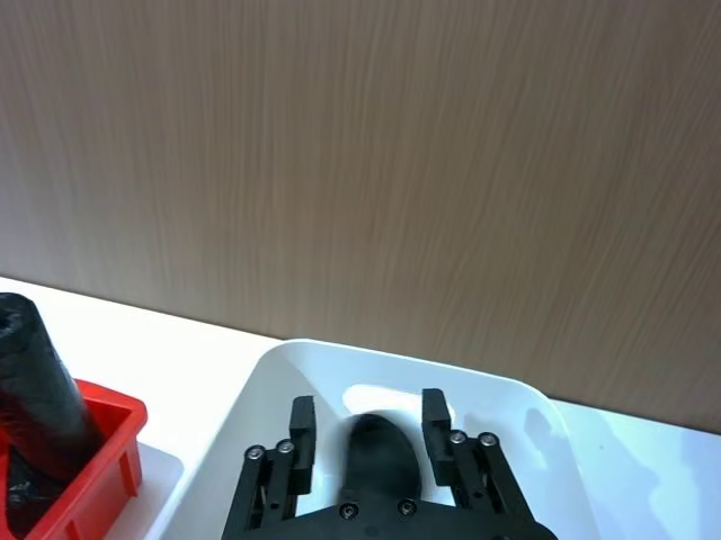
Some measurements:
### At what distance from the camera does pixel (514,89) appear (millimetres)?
328

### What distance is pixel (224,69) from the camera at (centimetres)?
36.2

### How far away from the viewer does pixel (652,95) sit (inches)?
12.3

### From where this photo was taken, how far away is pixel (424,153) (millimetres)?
364

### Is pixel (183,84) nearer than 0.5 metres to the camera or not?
yes

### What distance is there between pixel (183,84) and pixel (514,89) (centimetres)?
27.0

